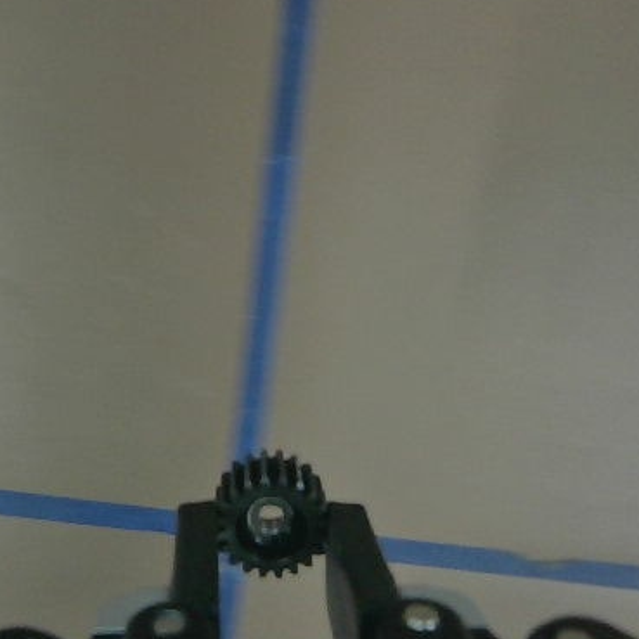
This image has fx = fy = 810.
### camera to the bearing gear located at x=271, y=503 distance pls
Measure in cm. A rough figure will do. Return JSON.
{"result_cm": 15}

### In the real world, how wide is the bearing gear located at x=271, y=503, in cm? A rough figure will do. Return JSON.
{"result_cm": 2}

